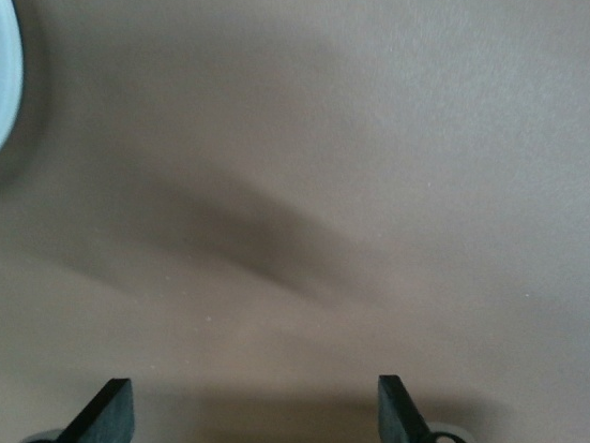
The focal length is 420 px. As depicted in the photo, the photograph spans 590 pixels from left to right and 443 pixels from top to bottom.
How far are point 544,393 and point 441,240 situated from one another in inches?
4.92

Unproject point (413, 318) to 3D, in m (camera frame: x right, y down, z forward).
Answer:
(0.066, 0.054, 0.231)

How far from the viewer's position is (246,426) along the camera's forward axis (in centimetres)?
26.4

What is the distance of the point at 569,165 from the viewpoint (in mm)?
198

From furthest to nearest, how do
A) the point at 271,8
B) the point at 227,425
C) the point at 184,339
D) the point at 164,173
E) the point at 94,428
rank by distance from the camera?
the point at 227,425
the point at 184,339
the point at 164,173
the point at 271,8
the point at 94,428

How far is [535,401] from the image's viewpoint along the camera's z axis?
9.91 inches

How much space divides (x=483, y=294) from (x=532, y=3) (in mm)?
138

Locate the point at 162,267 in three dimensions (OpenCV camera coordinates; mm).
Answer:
(-72, 25, 222)

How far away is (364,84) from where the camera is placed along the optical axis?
0.609 feet

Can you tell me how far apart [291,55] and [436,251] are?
0.12 metres

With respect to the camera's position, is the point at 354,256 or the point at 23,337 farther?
the point at 23,337

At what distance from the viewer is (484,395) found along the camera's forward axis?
0.822ft

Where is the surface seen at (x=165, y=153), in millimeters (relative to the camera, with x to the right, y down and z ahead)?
(-62, -32, 198)

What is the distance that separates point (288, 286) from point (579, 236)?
0.15 metres

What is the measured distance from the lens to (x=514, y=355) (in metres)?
0.24

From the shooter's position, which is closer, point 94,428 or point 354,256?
point 94,428

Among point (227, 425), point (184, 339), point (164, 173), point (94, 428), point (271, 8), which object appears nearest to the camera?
point (94, 428)

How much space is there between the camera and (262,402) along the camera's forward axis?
256mm

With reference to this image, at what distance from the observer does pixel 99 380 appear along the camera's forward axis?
253 millimetres

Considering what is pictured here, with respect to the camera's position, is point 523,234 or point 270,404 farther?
point 270,404

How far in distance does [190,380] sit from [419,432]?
17.3 centimetres

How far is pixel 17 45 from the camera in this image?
177 millimetres

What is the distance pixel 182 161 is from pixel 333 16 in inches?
3.69
